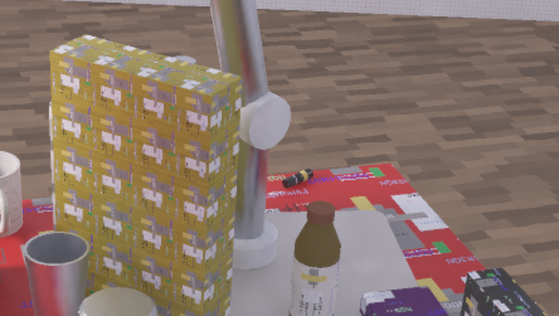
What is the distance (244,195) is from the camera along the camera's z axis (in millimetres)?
1300

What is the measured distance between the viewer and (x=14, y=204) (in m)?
1.360

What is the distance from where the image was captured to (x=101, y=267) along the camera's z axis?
1213 mm

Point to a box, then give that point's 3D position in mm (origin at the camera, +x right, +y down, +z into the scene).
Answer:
(149, 176), at (-134, 19, 1130)

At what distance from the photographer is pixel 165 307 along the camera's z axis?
1.190 metres

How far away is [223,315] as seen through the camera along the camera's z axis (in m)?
1.216
